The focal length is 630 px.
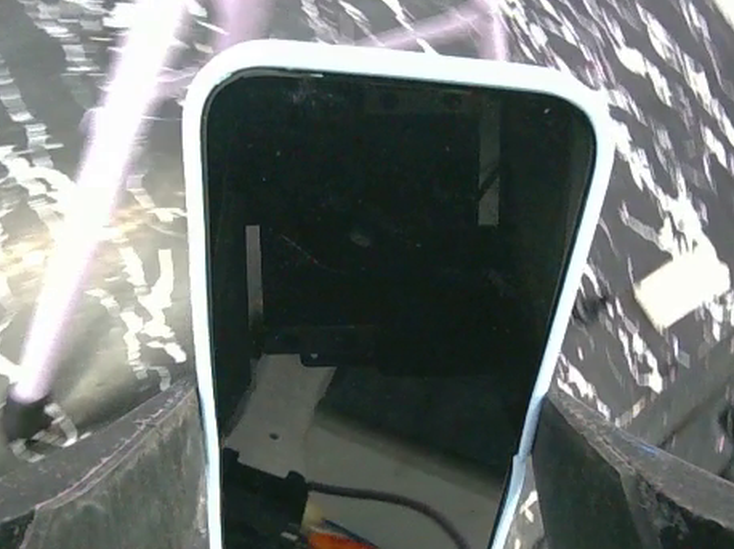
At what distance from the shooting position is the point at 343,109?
117mm

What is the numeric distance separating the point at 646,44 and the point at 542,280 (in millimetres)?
557

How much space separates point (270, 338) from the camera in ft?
0.45

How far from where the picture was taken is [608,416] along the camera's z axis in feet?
1.35

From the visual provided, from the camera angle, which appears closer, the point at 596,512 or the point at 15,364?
the point at 596,512

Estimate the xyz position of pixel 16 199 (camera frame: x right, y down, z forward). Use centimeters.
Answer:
(-18.2, -3.9, 33.1)

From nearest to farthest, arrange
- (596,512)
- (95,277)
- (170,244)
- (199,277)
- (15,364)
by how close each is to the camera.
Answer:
(596,512), (199,277), (15,364), (95,277), (170,244)

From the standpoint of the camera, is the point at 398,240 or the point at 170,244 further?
the point at 170,244

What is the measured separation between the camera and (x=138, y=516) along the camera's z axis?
98mm

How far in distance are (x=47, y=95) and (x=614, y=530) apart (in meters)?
0.37

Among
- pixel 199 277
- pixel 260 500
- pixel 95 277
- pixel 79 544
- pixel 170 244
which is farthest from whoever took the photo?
pixel 170 244

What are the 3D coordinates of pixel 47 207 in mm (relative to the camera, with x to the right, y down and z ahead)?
(-169, -35, 335)

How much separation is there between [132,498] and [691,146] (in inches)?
22.90

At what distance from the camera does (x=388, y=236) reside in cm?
13.1

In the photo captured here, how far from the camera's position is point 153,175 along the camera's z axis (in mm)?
364

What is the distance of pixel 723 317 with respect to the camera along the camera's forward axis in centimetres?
48.8

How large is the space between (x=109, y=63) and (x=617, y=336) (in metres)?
0.38

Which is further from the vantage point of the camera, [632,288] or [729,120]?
[729,120]

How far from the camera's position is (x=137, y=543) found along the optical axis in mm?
97

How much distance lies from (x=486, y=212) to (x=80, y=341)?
25.5cm

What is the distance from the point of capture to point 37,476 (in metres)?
0.09

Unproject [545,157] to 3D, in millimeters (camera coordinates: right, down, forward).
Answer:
(33, -22, 117)

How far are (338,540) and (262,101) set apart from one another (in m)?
0.10
